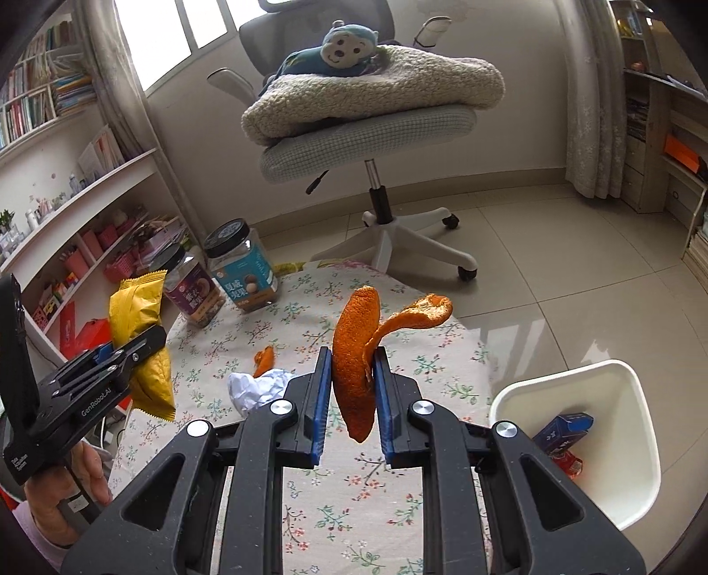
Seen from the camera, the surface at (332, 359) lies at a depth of one hundred seventeen millimetres.
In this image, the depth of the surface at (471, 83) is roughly three hundred eighty-six millimetres.
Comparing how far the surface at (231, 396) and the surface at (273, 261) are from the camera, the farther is the surface at (273, 261).
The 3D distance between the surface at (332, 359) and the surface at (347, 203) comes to one thousand two hundred seventy-eight millimetres.
